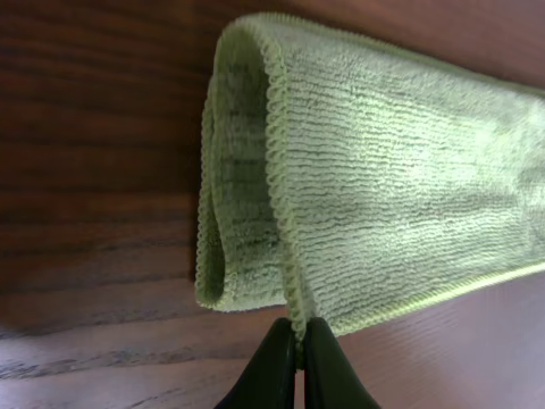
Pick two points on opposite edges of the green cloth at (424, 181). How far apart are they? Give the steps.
Real size ~ 12.9 cm
Endpoints: (388, 318), (456, 67)
Size in the image = sqrt((456 - 388)**2 + (318 - 67)**2) = 260 px
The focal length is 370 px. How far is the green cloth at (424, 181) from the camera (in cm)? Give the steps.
Depth = focal length * real size / size in the image = 370 * 12.9 / 260 = 18.4 cm
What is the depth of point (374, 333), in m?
0.199
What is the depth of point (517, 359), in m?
0.336
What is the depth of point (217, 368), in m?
0.143
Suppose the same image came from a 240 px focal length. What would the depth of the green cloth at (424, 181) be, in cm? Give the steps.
Depth = focal length * real size / size in the image = 240 * 12.9 / 260 = 11.9 cm
